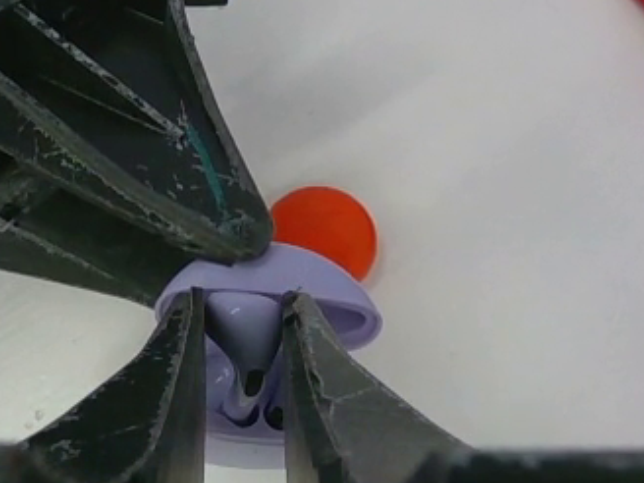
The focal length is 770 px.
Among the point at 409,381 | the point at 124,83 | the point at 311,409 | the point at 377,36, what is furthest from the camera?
the point at 377,36

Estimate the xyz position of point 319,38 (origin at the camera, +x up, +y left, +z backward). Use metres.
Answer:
(0.103, 0.002, -0.385)

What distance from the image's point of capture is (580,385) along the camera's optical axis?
0.313 metres

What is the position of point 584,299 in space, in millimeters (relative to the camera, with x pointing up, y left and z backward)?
(-24, -109, -330)

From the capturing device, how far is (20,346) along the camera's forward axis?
30.8cm

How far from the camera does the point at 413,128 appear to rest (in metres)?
0.364

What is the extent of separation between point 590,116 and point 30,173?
0.276 metres

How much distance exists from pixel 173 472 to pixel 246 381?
0.085 m

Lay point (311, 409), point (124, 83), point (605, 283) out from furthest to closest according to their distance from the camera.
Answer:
point (605, 283)
point (124, 83)
point (311, 409)

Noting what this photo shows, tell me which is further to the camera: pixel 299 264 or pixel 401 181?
pixel 401 181

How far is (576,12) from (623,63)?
0.037 meters

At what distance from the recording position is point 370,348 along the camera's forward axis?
0.316 m

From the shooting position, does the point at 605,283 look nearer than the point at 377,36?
Yes

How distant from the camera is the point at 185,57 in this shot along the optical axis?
0.181 meters

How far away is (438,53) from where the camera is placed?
0.384 m

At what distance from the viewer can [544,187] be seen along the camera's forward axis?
353 mm

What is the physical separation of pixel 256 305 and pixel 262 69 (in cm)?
24.7

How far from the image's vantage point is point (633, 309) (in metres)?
0.329

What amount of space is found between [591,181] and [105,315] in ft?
0.733

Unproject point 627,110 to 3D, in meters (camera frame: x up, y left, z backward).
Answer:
(0.062, -0.144, -0.373)

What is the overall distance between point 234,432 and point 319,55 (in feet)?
0.866

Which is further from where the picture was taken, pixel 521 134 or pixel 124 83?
pixel 521 134

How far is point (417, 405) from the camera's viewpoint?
30.7 centimetres
